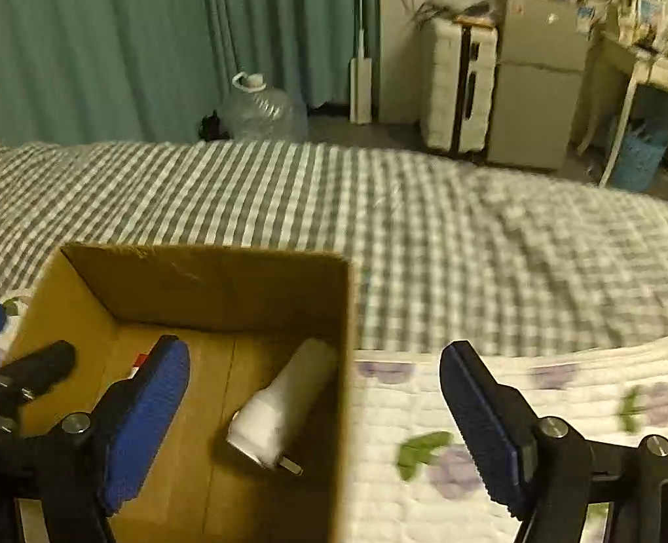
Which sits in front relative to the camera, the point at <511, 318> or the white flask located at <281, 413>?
the white flask located at <281, 413>
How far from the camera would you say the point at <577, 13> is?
approximately 117.7 cm
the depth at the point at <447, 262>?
approximately 36.9 cm
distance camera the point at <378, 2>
approximately 165.2 cm
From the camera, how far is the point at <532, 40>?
approximately 129.7 cm
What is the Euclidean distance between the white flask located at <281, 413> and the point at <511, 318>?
approximately 21.2 cm
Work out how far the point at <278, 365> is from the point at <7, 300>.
approximately 30.3 cm
